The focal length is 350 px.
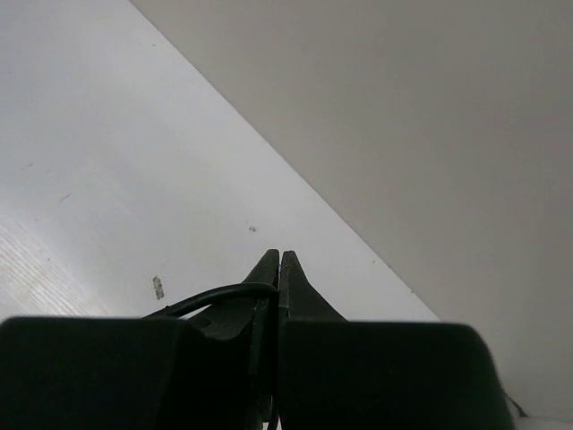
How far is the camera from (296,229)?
1.965ft

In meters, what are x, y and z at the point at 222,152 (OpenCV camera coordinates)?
(-0.122, -0.101, 0.597)

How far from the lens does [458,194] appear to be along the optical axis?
0.468 m

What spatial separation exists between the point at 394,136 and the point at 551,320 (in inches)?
13.66

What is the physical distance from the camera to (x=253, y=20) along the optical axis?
0.499 metres

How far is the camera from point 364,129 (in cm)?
49.6

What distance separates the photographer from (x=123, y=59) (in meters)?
0.587

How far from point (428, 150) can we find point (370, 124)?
86 mm

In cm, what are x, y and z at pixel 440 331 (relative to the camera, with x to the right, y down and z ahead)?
(1.4, 1.1, 3.3)

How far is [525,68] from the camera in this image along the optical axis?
33.9 cm

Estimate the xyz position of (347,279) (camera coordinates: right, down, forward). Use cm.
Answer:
(9.1, 11.4, 60.3)

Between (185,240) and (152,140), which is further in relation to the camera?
(152,140)

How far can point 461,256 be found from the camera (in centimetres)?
52.8

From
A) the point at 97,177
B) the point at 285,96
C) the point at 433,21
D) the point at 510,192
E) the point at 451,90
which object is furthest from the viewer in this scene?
the point at 285,96

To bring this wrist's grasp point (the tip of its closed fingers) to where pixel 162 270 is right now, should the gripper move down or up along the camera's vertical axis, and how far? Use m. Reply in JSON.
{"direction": "down", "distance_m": 0.061}

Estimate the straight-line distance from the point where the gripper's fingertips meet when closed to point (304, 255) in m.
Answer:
0.441

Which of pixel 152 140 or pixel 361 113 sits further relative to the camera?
pixel 152 140

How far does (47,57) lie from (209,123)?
0.256m

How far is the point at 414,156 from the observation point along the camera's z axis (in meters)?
0.475

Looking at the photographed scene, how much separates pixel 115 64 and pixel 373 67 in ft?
1.393

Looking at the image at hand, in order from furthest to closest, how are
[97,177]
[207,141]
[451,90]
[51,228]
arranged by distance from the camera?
1. [207,141]
2. [97,177]
3. [51,228]
4. [451,90]

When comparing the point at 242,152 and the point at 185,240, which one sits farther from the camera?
the point at 242,152

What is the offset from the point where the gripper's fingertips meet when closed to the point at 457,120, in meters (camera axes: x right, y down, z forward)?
(0.198, -0.127, 0.261)

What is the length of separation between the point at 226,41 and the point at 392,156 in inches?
12.50

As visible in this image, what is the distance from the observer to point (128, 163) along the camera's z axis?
20.58 inches

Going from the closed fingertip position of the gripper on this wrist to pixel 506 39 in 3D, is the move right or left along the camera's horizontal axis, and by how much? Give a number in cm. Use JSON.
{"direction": "right", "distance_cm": 21.0}

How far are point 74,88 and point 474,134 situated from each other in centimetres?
56.9
